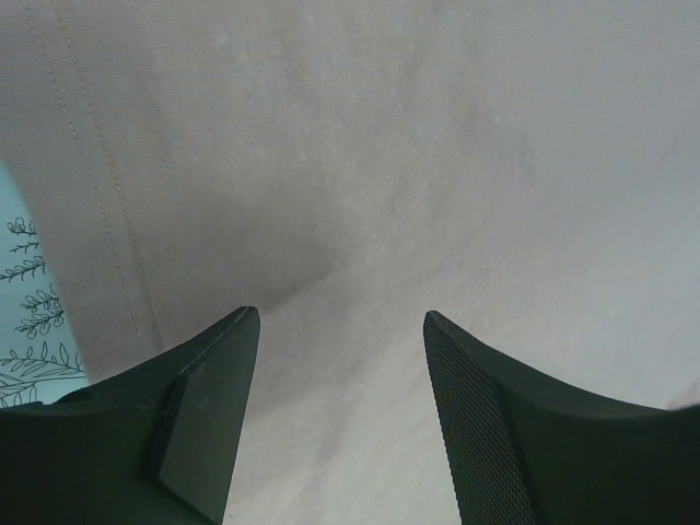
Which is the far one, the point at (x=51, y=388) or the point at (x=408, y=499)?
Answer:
the point at (x=408, y=499)
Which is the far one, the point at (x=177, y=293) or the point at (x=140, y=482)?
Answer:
the point at (x=177, y=293)
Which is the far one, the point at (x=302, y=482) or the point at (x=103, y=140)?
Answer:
the point at (x=302, y=482)
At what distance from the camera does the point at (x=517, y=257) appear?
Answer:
around 21.6 cm
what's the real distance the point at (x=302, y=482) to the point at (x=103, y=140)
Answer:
around 18.3 cm
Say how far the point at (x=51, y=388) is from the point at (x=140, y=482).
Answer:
around 11.0 cm
